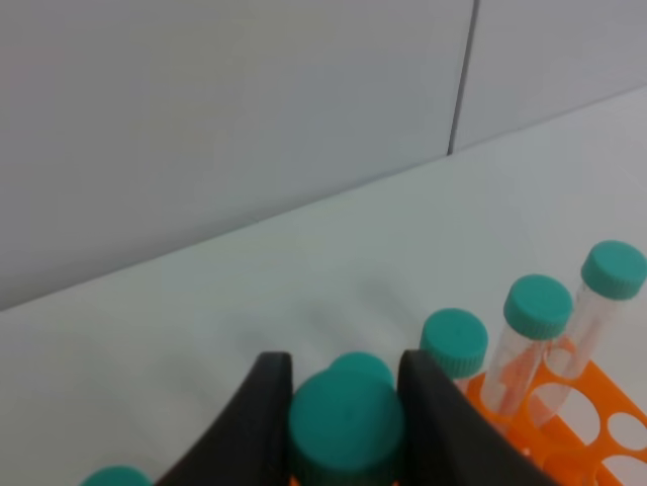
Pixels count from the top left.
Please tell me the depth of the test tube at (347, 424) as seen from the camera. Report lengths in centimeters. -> Maybe 10.5 cm.
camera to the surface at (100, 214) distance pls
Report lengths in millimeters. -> 365 mm from the camera.
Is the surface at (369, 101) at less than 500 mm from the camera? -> Yep
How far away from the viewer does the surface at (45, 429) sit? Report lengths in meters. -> It's roughly 0.308 m from the lens.
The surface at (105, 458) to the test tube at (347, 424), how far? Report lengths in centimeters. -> Looks like 23.6 cm.
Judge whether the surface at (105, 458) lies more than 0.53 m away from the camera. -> Nope
